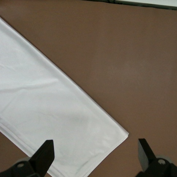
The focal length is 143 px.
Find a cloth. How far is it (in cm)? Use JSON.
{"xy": [42, 100], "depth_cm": 58.7}
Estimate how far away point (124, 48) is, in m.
0.58
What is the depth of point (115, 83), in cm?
57.9
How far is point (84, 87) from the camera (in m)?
0.58
